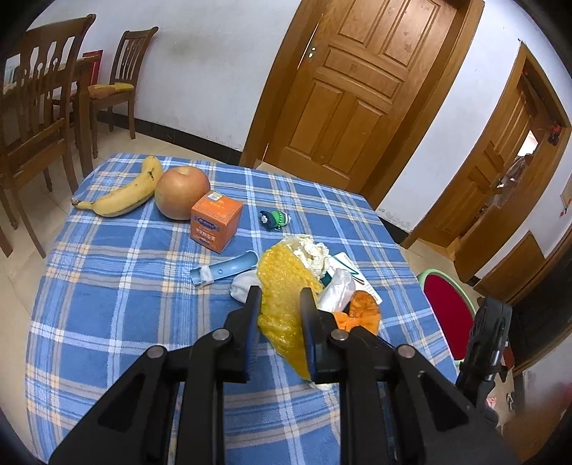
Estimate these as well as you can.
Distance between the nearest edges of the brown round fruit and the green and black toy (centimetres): 7.9
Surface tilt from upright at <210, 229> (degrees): 2
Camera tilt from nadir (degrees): 50
